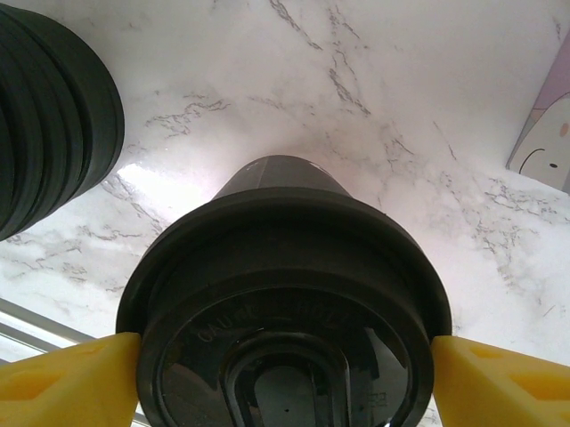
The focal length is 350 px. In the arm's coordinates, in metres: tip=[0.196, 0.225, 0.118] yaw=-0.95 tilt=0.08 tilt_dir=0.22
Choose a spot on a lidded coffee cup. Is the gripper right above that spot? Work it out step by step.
Lidded coffee cup: pixel (285, 294)
Going straight down, the gripper lands at: (287, 351)
Error right in the picture ≈ -0.001 m
Error up in the picture ≈ 0.026 m
Picture right, in the arm's axes = (cos(yaw), sin(yaw)) = (cos(-0.95), sin(-0.95)) = (0.582, -0.813)
Picture up, in the arm's axes = (-sin(yaw), cos(yaw)) = (0.813, 0.582)
Move = error right × picture right + error up × picture up = -0.001 × (0.582, -0.813) + 0.026 × (0.813, 0.582) = (0.021, 0.016) m
Target = tip + move = (0.196, 0.225) + (0.021, 0.016) = (0.217, 0.241) m
Length of the move = √(0.021² + 0.016²) = 0.026 m
Lined up (within 0.02 m)? 0.026 ≥ 0.02, so no
